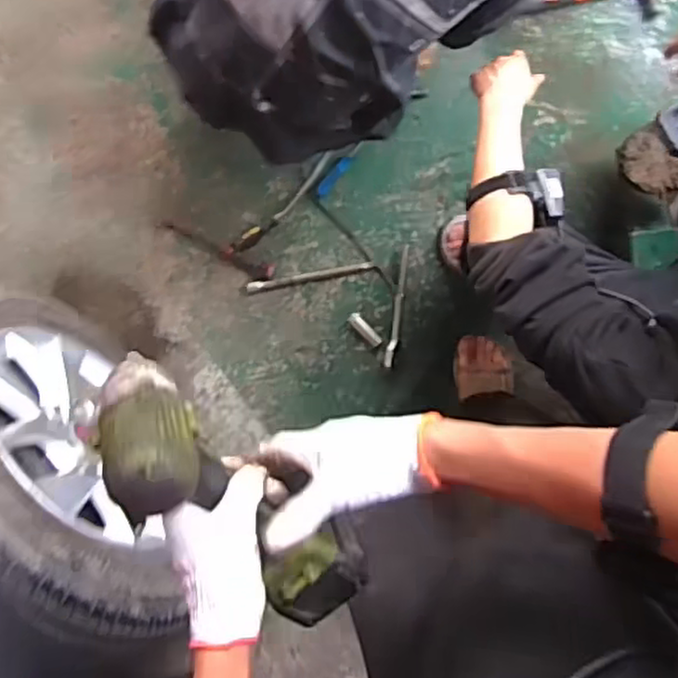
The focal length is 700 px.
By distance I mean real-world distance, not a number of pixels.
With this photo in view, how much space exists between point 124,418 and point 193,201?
960 millimetres

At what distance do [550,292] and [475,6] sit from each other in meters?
0.371

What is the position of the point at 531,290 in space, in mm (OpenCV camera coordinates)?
(213, -57, 783)

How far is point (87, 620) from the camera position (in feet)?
2.860

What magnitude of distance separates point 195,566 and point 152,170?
0.989 m

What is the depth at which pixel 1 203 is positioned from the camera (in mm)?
1378

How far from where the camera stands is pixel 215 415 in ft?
4.558

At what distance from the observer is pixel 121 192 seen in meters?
1.308

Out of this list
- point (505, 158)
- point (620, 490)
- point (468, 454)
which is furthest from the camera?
point (505, 158)

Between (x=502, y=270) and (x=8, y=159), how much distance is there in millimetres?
1069

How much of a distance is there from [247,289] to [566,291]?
727 millimetres

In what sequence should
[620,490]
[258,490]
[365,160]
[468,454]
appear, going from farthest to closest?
[365,160], [258,490], [468,454], [620,490]

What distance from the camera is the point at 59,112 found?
134.1cm

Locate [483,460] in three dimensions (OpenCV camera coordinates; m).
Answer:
(0.090, 0.074, 0.450)

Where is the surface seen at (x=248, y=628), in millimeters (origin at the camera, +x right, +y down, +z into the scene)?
(-62, 193, 489)

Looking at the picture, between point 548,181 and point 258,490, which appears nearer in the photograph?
point 258,490

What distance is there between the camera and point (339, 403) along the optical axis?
4.486ft

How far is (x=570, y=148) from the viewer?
4.183ft

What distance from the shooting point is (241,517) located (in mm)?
495

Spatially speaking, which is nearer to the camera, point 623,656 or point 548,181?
point 623,656

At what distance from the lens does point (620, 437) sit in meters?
0.408

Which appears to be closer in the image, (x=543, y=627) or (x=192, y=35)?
(x=543, y=627)

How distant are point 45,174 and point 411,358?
30.88 inches
